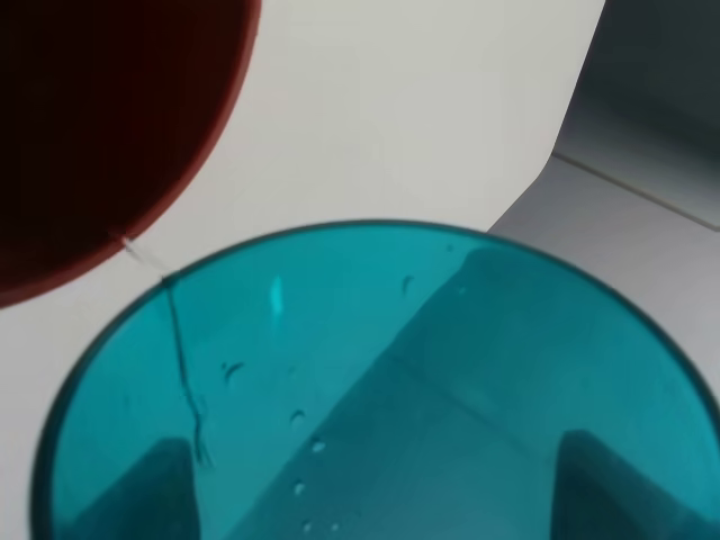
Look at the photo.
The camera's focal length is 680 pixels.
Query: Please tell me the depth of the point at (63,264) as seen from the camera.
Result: Approximately 10.5 centimetres.
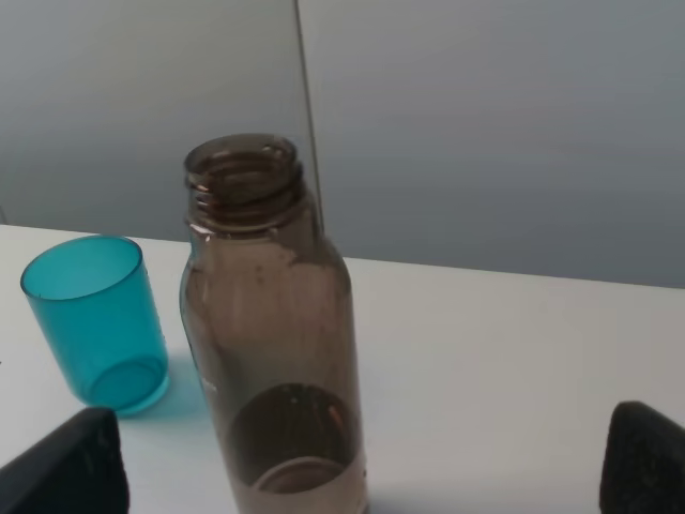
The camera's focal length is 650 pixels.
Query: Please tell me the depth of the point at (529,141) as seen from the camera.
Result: Approximately 57.1 centimetres.
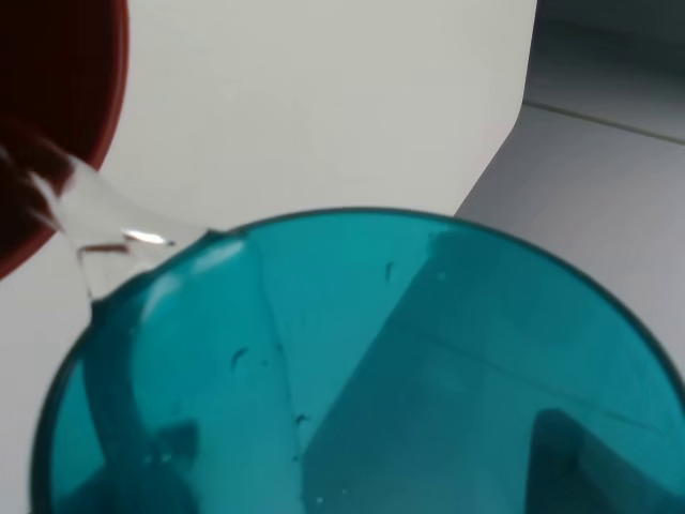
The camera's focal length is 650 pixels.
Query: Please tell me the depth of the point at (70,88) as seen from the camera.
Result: Approximately 12.1 centimetres.
